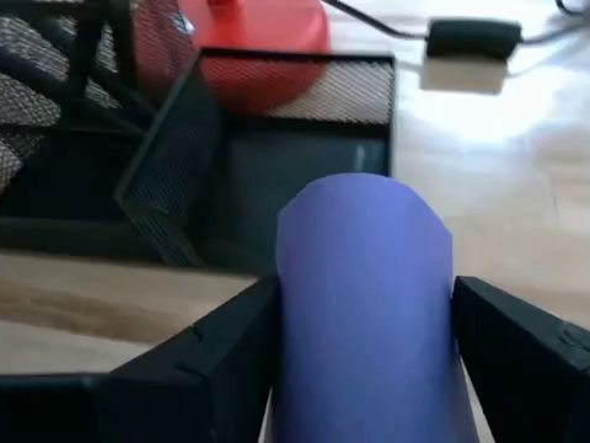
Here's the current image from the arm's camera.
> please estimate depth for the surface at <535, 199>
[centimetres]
20 cm
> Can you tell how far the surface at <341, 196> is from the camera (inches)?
4 in
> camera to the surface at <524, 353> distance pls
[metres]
0.07 m
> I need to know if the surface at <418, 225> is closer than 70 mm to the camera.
nope
